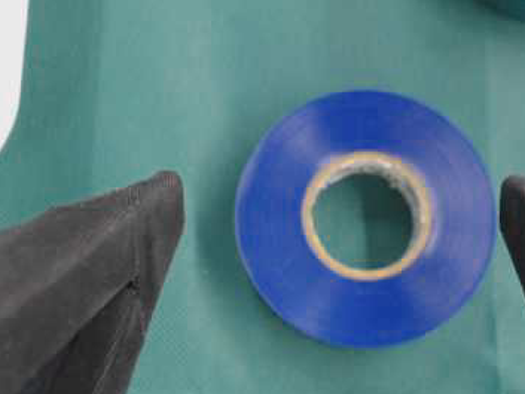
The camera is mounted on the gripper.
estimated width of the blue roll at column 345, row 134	7.2 centimeters
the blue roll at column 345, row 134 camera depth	27.0 centimeters
